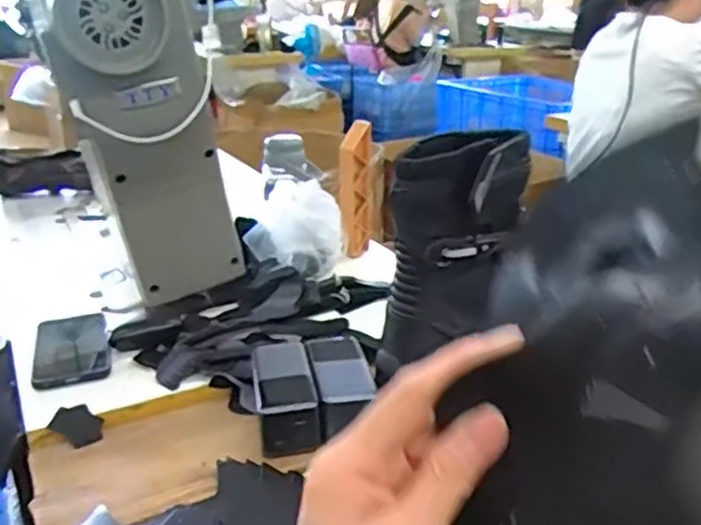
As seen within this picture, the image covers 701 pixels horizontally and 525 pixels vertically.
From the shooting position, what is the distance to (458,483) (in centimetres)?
24.8

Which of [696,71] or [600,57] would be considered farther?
[600,57]

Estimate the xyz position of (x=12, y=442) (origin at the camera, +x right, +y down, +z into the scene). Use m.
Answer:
(-0.327, 0.175, 0.697)

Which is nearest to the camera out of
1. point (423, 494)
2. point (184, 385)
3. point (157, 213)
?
point (423, 494)

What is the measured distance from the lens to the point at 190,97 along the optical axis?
81.4 cm

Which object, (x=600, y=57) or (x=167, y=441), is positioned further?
(x=600, y=57)

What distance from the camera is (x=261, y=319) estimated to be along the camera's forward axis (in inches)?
33.90

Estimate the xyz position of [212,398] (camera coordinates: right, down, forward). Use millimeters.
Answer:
(-144, 143, 744)

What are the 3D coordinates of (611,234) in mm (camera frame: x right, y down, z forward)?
(118, -13, 311)

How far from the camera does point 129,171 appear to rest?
830 millimetres

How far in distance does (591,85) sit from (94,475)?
1.64 meters

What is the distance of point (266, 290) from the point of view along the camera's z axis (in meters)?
0.93

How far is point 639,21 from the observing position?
1.68 m

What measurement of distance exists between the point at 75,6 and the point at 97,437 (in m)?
0.43

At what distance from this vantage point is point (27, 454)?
69.1cm

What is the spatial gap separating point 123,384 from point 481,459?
1.987 ft

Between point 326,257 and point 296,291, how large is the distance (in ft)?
0.39

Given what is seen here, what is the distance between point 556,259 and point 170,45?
575mm

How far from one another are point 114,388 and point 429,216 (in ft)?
1.30

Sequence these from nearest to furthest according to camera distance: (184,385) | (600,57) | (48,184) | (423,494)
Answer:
(423,494)
(184,385)
(48,184)
(600,57)

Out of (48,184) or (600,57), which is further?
(600,57)

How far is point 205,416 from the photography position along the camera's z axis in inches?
28.02

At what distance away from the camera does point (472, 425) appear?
9.82 inches
